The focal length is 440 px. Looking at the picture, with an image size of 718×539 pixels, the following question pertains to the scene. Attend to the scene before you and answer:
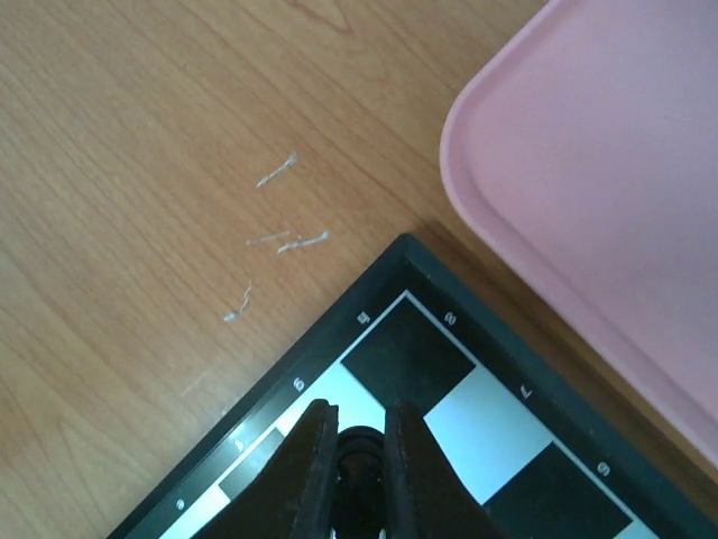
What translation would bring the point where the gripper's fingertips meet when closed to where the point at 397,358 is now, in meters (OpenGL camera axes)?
(0.011, 0.005, -0.047)

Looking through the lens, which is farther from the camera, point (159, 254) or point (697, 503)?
point (159, 254)

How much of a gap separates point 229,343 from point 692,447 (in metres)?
0.16

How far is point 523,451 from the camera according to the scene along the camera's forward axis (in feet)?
0.44

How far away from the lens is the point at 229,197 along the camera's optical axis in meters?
0.17

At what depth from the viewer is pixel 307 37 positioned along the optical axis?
169mm

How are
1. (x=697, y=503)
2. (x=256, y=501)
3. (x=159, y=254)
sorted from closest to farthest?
(x=256, y=501) < (x=697, y=503) < (x=159, y=254)

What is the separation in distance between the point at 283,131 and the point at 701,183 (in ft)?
0.47

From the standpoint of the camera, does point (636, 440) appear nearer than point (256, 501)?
No

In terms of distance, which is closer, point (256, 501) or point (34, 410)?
point (256, 501)

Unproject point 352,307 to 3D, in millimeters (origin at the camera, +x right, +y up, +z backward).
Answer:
(-2, -13, -146)

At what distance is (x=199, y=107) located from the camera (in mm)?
177

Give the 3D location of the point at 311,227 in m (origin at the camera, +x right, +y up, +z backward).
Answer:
(-0.018, 0.016, -0.167)

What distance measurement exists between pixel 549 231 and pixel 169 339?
0.490ft

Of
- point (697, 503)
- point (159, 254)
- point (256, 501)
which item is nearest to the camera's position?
point (256, 501)

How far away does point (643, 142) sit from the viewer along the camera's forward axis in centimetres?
14.3

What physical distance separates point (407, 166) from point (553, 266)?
0.06 meters

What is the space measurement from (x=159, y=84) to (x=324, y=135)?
0.247ft

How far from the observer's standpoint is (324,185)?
0.17m

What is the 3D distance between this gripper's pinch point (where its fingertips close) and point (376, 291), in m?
0.06

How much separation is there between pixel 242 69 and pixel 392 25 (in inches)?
2.38

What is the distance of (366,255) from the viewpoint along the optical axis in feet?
0.53

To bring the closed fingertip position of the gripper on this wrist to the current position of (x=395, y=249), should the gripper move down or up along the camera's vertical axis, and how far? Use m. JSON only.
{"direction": "up", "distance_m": 0.040}

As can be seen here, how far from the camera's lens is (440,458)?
0.07 metres

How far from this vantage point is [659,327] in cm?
14.1

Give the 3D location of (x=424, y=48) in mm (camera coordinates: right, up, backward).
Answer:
(24, 80, -160)

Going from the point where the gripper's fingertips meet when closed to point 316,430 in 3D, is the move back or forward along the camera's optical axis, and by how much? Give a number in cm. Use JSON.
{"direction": "back", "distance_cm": 1.9}
